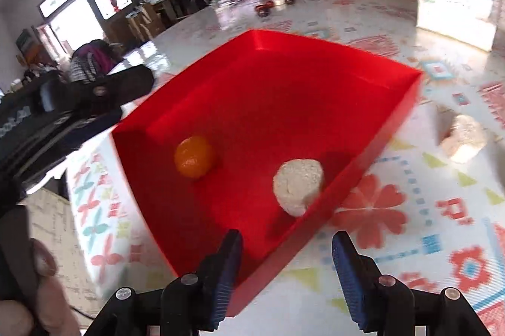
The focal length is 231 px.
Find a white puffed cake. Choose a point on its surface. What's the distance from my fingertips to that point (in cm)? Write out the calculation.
Where the fingertips would meet: pixel (288, 239), depth ≈ 12.9 cm
White puffed cake: pixel (297, 187), depth ≈ 13.0 cm
Forward = object depth − fingertip depth = 13.0 − 12.9 = 0.1 cm
Right of the fingertips ≈ 0.5 cm
Down from the fingertips ≈ -3.0 cm
Distance = √(forward² + right² + down²) = √(0.1² + 0.5² + (-3.0)²) = 3.0 cm
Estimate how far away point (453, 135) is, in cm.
13.7
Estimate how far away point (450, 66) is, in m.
0.21
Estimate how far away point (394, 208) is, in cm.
13.9
